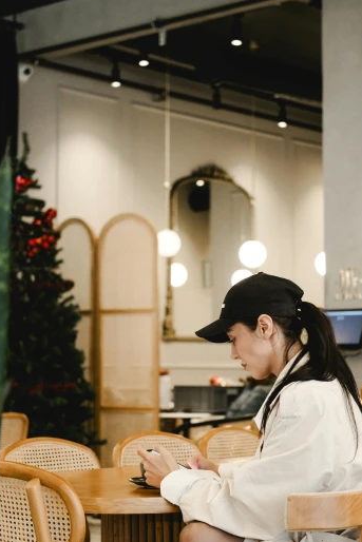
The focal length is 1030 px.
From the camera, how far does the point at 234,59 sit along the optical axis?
10.6 m

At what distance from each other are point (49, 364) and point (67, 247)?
163cm

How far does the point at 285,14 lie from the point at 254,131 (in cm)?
277

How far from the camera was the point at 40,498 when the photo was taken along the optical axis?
2.51 metres

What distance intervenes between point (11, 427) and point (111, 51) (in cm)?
533

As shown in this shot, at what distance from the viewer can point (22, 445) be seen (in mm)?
3604

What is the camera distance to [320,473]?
2508 mm

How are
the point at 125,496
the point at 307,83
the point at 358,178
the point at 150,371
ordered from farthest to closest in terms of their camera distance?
the point at 307,83
the point at 150,371
the point at 358,178
the point at 125,496

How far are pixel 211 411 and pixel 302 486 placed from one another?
7.13m

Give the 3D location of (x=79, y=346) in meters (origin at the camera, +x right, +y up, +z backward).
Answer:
(-0.90, -0.67, -9.12)

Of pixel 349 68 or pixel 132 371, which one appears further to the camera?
pixel 132 371

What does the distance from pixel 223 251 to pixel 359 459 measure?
8990 millimetres

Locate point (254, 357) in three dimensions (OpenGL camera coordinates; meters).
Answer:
(0.20, -0.24, -2.81)

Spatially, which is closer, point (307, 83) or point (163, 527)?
point (163, 527)

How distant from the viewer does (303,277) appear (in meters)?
12.5

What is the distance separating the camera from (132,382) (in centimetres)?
855

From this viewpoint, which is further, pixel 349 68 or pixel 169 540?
pixel 349 68

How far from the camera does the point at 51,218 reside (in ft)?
27.4

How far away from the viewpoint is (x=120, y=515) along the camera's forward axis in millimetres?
3078

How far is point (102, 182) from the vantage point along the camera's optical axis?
10095 mm

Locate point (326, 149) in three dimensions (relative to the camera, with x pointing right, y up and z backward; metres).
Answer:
(1.03, 0.86, -7.25)

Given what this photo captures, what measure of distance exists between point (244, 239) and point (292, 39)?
2.59 meters

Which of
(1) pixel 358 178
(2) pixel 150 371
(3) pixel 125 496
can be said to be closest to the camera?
(3) pixel 125 496
